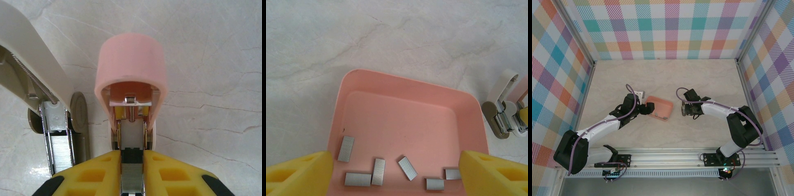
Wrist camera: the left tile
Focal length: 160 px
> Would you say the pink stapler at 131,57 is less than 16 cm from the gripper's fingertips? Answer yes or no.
yes
